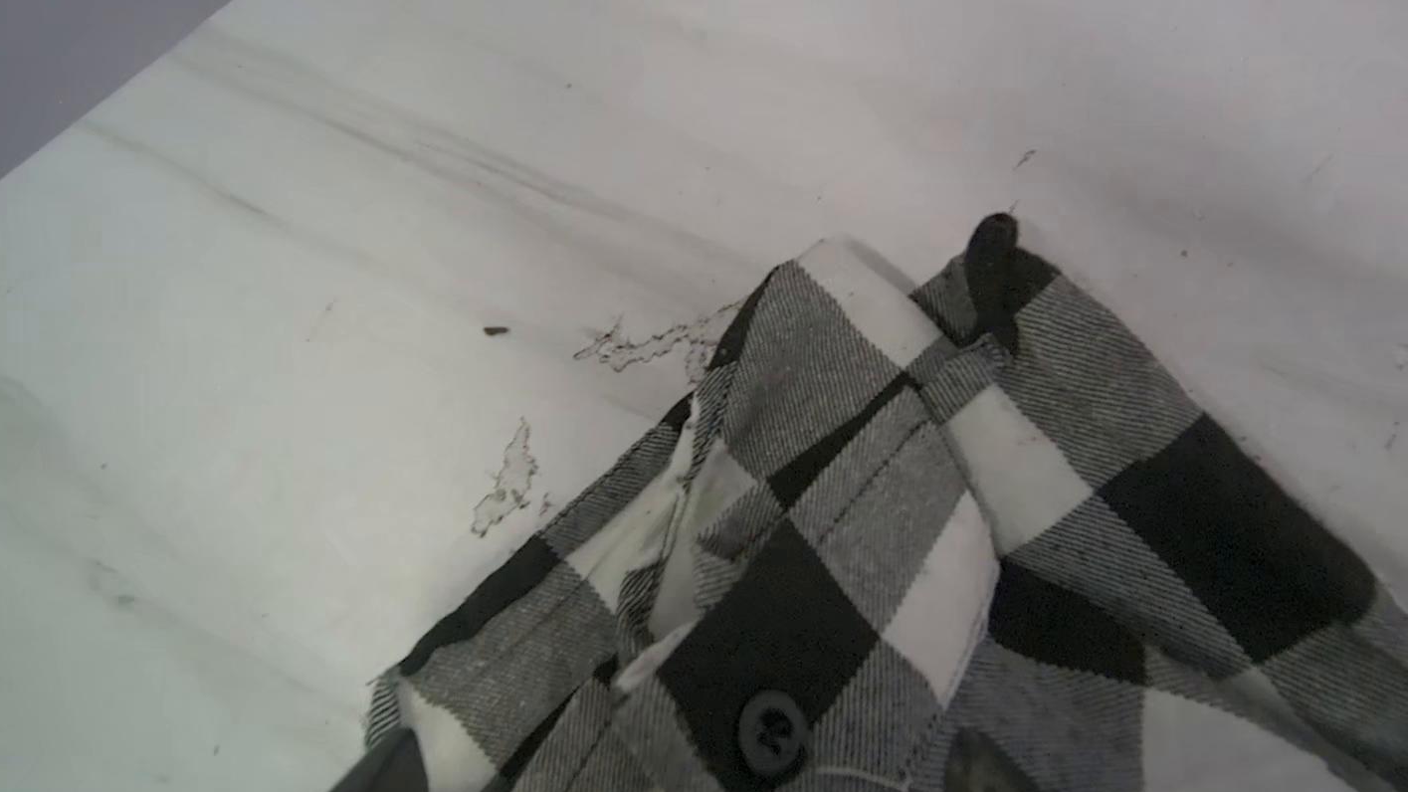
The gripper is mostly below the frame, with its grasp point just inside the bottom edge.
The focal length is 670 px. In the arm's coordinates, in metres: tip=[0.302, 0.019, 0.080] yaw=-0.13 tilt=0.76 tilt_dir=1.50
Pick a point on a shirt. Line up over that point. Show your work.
Shirt: at (936, 528)
Going straight down, the gripper lands at: (702, 710)
Error right in the image ~ 0.050 m
Error up in the image ~ 0.035 m
Image right, in the arm's axes = (cos(yaw), sin(yaw)) = (cos(-0.13), sin(-0.13)) = (0.992, -0.130)
Image up, in the arm's axes = (-sin(yaw), cos(yaw)) = (0.130, 0.992)
Move = error right * image right + error up * image up = 0.050 * (0.992, -0.130) + 0.035 * (0.130, 0.992) = (0.054, 0.028) m
Goal = tip + move = (0.302, 0.019) + (0.054, 0.028) = (0.356, 0.047) m
Length of the move = sqrt(0.054**2 + 0.028**2) = 0.061 m
Already lined up (within 0.02 m)? 0.061 >= 0.02, so no
